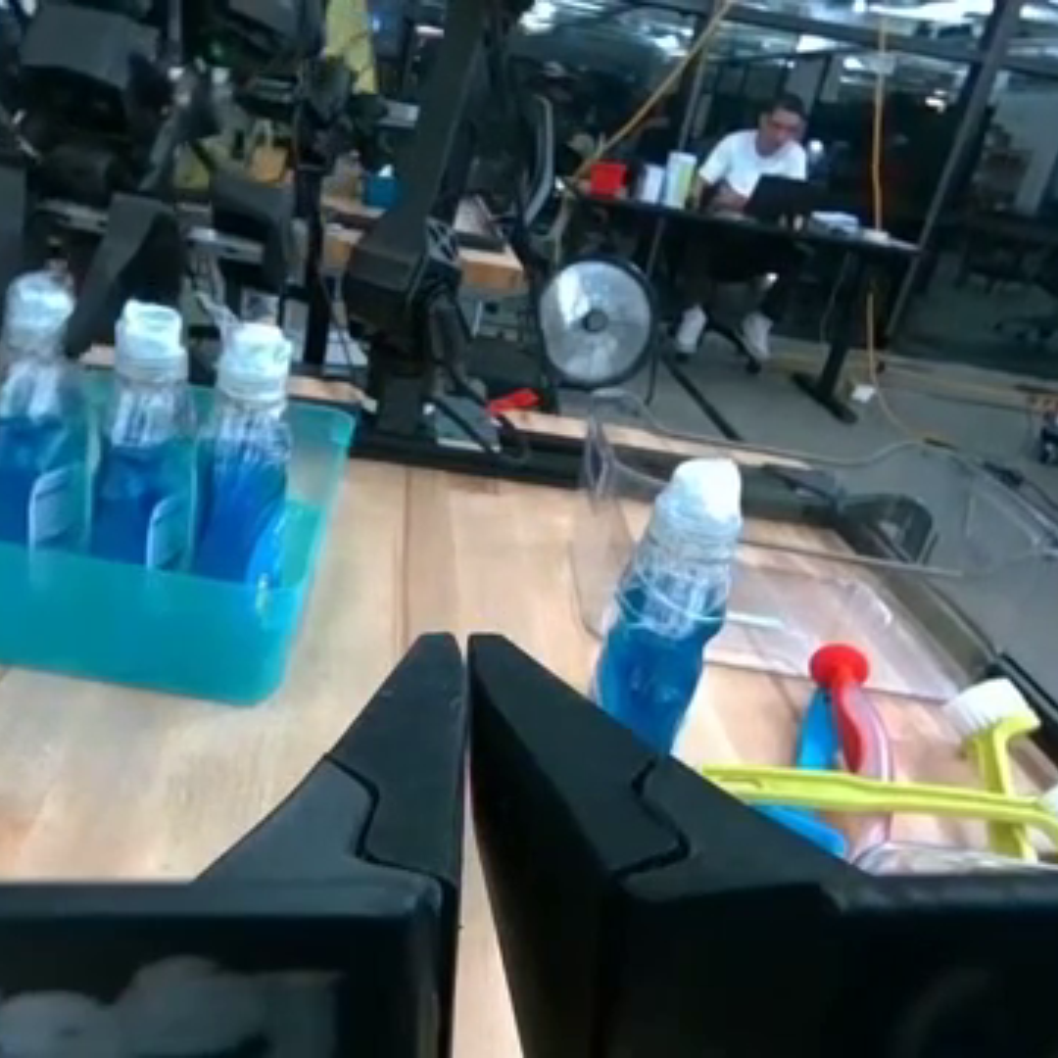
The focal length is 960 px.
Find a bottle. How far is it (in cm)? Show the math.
Pixel: (674, 586)
Edges: (621, 576), (725, 618)
Size in pixels = sqrt((725 - 621)^2 + (618 - 576)^2) = 112 px
Real size ≈ 3.9 cm
Depth = focal length * real size / size in pixels = 960 * 3.9 / 112 = 33.4 cm
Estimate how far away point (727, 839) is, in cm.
6.4
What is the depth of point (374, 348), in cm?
73.2
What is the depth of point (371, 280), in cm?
68.5
